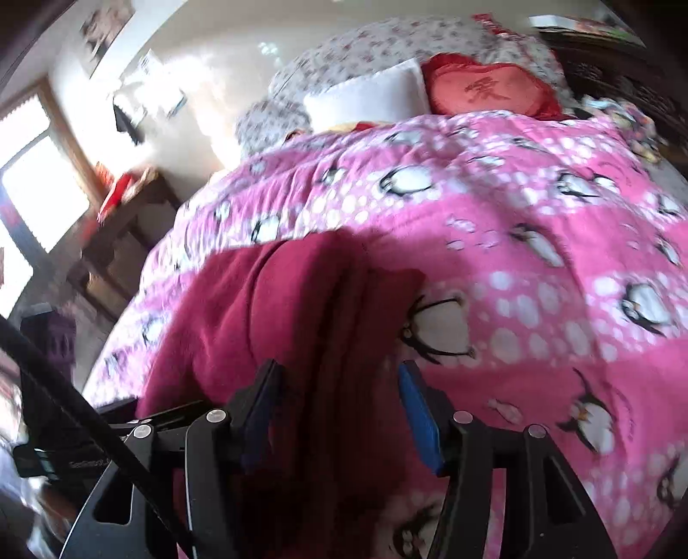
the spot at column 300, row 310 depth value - 14.4 centimetres
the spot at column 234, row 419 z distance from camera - 7.4 centimetres
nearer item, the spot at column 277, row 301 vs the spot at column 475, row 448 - the spot at column 475, row 448
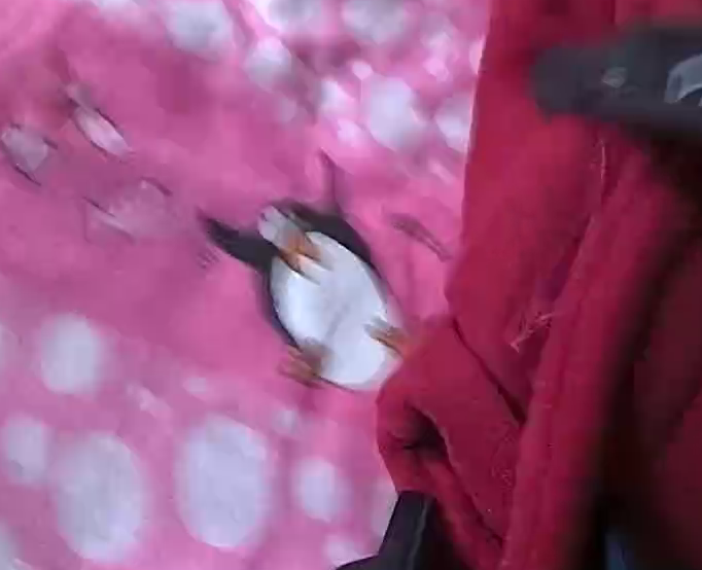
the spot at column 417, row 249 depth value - 16.0 centimetres
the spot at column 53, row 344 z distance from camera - 10.7 centimetres
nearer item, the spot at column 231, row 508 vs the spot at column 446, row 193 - the spot at column 231, row 508
